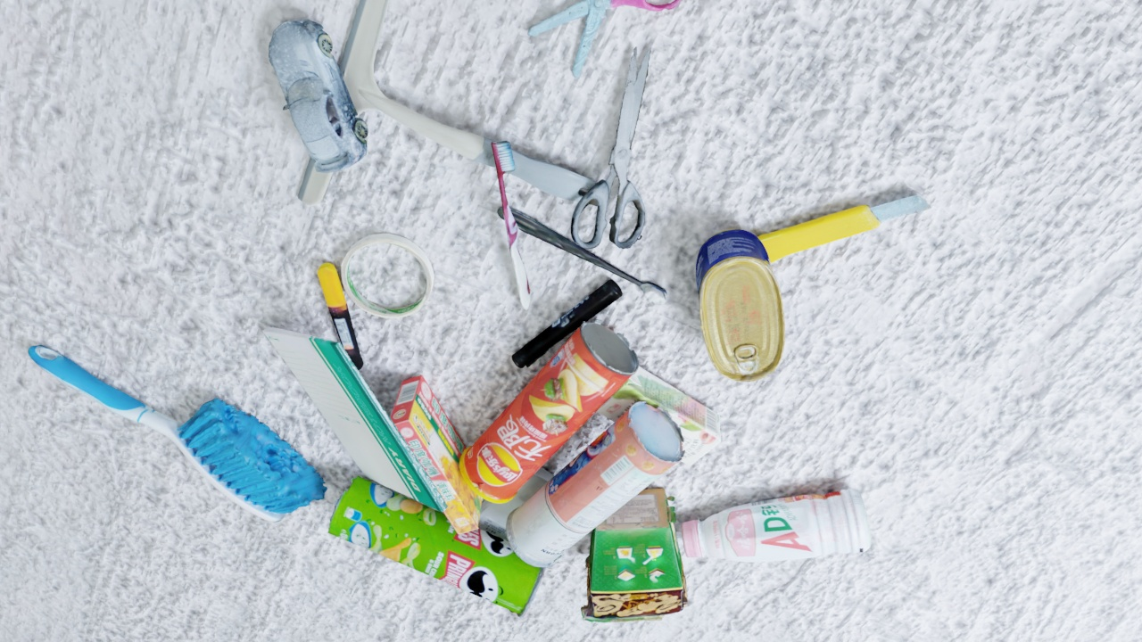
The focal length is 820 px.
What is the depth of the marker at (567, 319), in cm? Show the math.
Opposite edges: (515, 365), (618, 285)
True span across the line of sight ~ 12.7 cm
Span in the image = sqrt((618 - 515)**2 + (365 - 285)**2) = 130 px
Distance from the camera = focal length * true span / span in the image = 820 * 12.7 / 130 = 80.1 cm
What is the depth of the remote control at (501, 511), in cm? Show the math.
Opposite edges: (542, 468), (493, 535)
True span across the line of sight ~ 9.4 cm
Span in the image = sqrt((542 - 493)**2 + (535 - 468)**2) = 83 px
Distance from the camera = focal length * true span / span in the image = 820 * 9.4 / 83 = 92.9 cm
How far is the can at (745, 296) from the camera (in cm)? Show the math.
Opposite edges: (732, 229), (749, 380)
True span across the line of sight ~ 13.9 cm
Span in the image = sqrt((749 - 732)**2 + (380 - 229)**2) = 152 px
Distance from the camera = focal length * true span / span in the image = 820 * 13.9 / 152 = 75.0 cm
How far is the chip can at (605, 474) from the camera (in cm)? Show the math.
Opposite edges: (518, 556), (671, 419)
True span across the line of sight ~ 20.6 cm
Span in the image = sqrt((671 - 518)**2 + (556 - 419)**2) = 205 px
Distance from the camera = focal length * true span / span in the image = 820 * 20.6 / 205 = 82.4 cm
